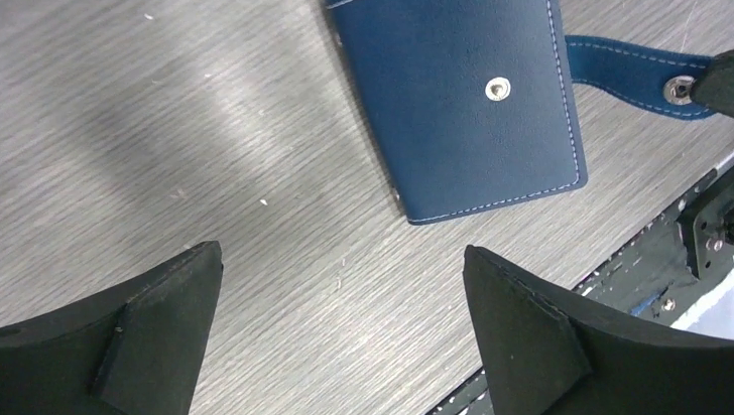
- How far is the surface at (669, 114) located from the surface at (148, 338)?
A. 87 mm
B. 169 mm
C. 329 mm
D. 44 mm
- B. 169 mm
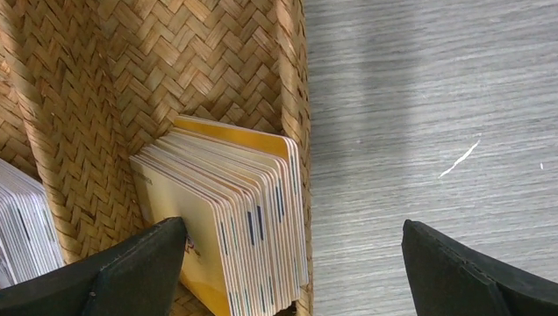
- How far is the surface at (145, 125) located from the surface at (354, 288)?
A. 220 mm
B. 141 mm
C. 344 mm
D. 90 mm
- B. 141 mm
